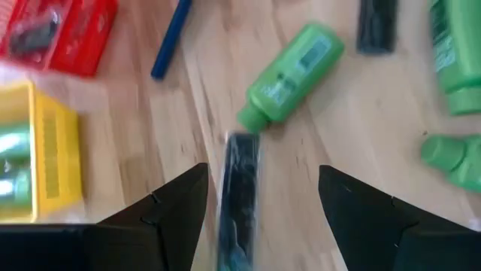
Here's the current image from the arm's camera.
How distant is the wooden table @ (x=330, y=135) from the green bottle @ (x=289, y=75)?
5.8 centimeters

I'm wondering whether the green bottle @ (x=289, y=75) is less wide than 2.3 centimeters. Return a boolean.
False

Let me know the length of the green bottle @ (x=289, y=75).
9.7 centimeters

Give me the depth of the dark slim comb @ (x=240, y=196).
19.7 centimeters

